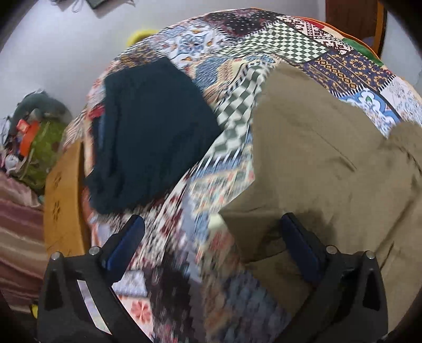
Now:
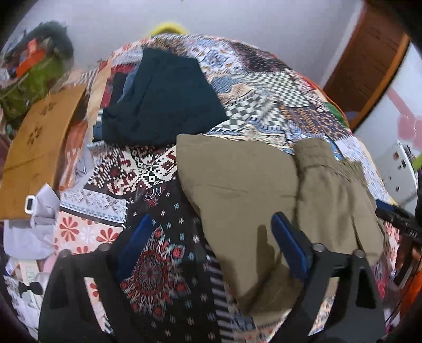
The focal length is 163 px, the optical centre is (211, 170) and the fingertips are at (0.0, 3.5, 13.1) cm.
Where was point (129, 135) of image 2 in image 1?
[116, 201]
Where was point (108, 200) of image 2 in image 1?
[125, 277]
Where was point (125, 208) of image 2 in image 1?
[144, 280]
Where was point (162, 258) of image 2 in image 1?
out of view
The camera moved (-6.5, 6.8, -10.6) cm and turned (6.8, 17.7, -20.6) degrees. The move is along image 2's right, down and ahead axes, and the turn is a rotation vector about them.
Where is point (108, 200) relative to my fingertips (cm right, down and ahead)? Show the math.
Match in image 1: (125, 277)
Lens distortion: too large to triangulate
Depth by eye ≈ 21.4 cm
Right of the camera ≈ -16.2 cm
Down from the camera ≈ 4.7 cm
From the fingertips = (right, down, depth) − fingertips = (-16.2, 4.7, 21.4) − (0.0, 3.5, 13.1) = (-16.2, 1.2, 8.3) cm
Is that point where the fingertips would close? no
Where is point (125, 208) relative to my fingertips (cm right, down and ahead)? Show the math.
Match in image 1: (144, 280)
Lens distortion: too large to triangulate
Depth by eye ≈ 22.6 cm
Right of the camera ≈ -13.6 cm
Down from the camera ≈ 6.1 cm
From the fingertips = (right, down, depth) − fingertips = (-13.6, 6.1, 22.6) − (0.0, 3.5, 13.1) = (-13.6, 2.6, 9.5) cm
Is that point where the fingertips would close? no
